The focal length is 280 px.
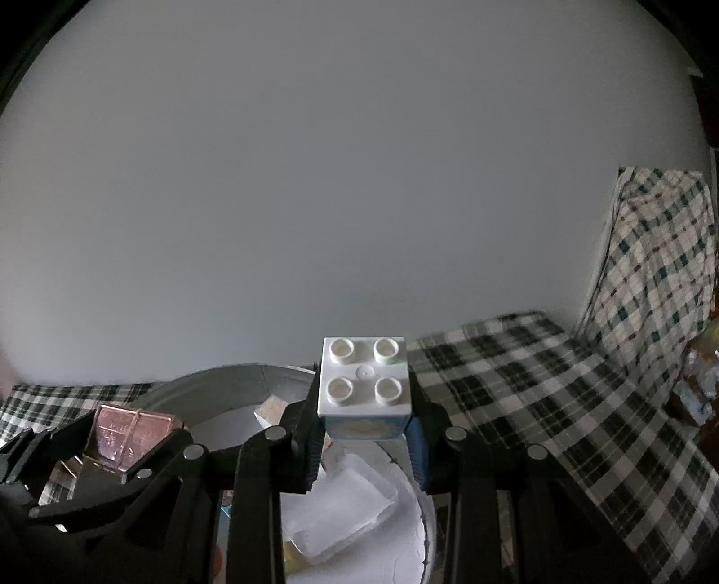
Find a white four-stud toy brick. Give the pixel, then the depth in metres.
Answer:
[364,378], 0.091 metres

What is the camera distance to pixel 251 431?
0.748 feet

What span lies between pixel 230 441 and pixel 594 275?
2.187 ft

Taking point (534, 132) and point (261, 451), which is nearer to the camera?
point (261, 451)

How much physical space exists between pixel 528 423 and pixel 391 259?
23.2 cm

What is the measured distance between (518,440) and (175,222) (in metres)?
0.404

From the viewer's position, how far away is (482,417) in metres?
0.240

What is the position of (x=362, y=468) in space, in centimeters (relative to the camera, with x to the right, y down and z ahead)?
(0.0, 11.3, 17.4)

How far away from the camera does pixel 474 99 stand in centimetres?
23.6

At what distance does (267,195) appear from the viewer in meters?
0.247

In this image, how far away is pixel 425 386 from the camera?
0.291 metres

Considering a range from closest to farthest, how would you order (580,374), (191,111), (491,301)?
(191,111) < (580,374) < (491,301)

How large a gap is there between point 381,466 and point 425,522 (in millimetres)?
56

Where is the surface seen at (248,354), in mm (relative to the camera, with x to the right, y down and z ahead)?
(-141, 55, 319)

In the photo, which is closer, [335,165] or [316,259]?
[335,165]

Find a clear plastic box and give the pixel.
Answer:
(341,513)

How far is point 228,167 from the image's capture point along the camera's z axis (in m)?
0.224

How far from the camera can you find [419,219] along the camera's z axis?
11.64 inches

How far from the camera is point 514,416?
0.234 meters
